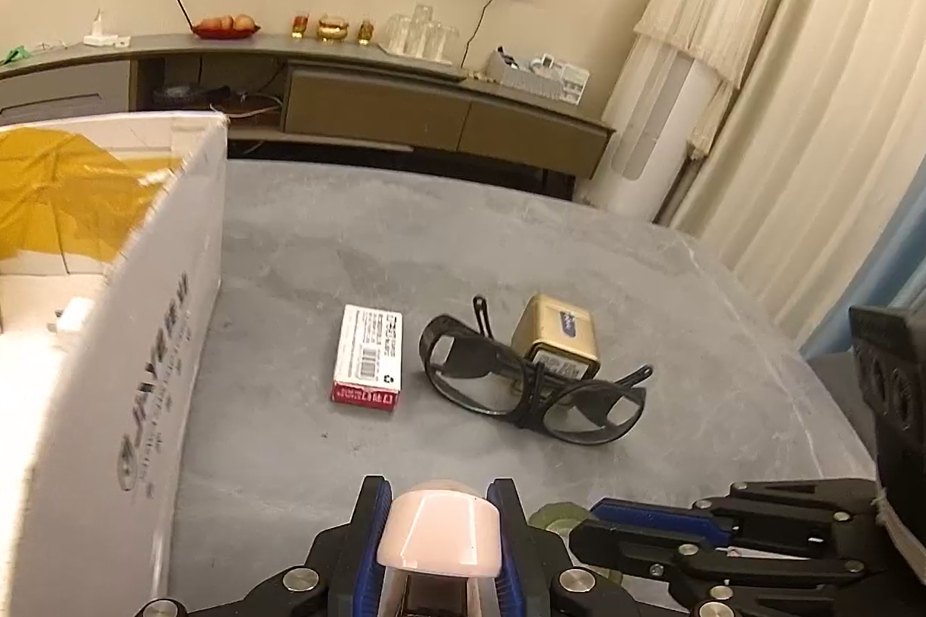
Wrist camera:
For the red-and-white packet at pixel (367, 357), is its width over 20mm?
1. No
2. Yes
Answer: 2.
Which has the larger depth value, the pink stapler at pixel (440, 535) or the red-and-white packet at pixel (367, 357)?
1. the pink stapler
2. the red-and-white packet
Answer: 2.
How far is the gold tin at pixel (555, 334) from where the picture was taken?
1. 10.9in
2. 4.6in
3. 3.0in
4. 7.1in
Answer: 1.
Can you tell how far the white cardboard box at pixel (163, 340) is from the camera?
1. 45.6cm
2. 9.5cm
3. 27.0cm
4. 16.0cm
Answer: 4.
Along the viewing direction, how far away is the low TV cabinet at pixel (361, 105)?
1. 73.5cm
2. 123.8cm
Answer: 2.
